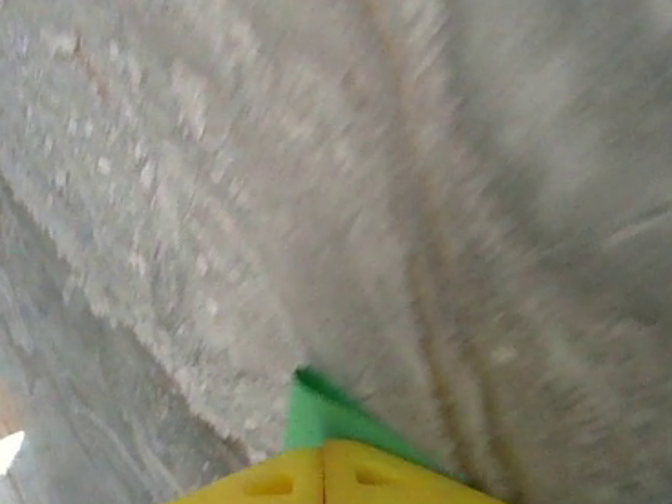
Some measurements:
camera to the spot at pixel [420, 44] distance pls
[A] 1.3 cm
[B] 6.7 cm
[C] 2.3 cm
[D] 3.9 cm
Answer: B
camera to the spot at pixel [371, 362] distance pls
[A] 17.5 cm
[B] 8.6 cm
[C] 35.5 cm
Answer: B
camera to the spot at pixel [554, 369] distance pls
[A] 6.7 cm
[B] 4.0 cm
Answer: A
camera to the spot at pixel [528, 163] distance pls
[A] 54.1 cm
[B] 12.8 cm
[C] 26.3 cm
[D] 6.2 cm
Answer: D
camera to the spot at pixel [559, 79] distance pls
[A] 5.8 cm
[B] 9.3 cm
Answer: A
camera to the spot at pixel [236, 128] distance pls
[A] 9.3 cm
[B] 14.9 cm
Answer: A
